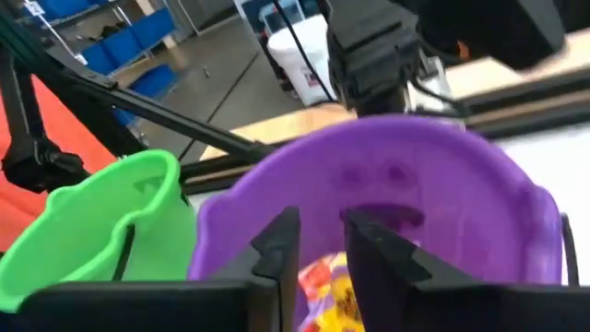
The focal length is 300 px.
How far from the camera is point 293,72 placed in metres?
2.058

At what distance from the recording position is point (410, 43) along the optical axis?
276mm

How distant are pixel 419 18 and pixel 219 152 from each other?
484 mm

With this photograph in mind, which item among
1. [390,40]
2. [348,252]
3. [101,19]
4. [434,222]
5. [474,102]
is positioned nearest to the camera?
[348,252]

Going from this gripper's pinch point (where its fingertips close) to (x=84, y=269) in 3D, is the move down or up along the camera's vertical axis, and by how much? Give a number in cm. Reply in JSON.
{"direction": "down", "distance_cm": 4.8}

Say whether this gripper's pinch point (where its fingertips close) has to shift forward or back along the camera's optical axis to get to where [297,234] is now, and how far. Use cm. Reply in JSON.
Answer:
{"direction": "back", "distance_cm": 2.6}

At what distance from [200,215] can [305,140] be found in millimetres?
83

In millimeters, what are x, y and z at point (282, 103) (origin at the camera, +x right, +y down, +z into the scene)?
(-117, -530, 2497)

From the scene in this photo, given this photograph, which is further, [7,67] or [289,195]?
[7,67]

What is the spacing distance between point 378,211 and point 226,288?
8.08 inches

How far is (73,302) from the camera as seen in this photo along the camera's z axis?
0.113ft

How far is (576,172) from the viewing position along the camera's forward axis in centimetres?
25.3

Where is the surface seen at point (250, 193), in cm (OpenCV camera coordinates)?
(-3.1, 1.7, 19.9)

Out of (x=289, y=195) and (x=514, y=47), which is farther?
(x=289, y=195)

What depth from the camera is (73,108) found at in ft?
1.269

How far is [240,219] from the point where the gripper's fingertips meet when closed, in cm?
9.8

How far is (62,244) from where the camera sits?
0.979 feet

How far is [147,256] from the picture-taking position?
0.752ft

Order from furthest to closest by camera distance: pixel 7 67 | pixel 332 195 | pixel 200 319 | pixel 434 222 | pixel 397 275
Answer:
pixel 7 67 → pixel 332 195 → pixel 434 222 → pixel 397 275 → pixel 200 319

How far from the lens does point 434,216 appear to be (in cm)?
19.5

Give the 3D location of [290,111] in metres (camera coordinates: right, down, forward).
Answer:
(-0.045, -0.437, 2.329)

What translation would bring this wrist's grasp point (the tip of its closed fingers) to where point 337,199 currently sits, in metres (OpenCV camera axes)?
(0.020, 0.006, 0.115)

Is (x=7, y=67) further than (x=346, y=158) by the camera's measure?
Yes

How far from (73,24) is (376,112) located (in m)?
3.765

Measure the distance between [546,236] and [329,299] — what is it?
0.382 ft

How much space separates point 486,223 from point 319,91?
205.4cm

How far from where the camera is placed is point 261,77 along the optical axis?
10.584 feet
